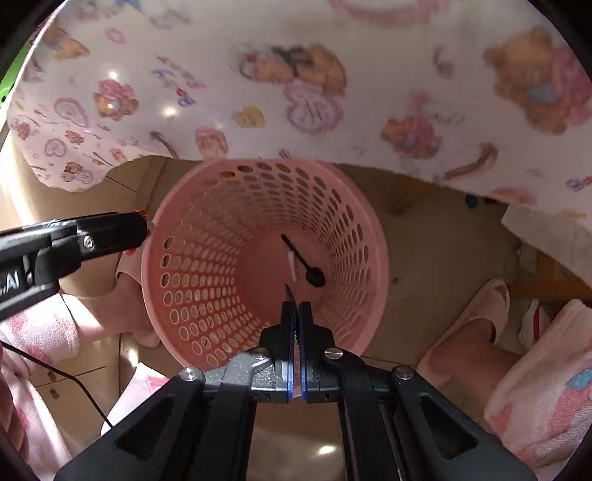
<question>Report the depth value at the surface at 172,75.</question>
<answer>6.2 cm, roughly.</answer>
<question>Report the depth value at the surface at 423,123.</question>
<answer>6.0 cm, roughly.</answer>
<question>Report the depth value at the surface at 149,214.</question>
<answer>44.9 cm, roughly.</answer>
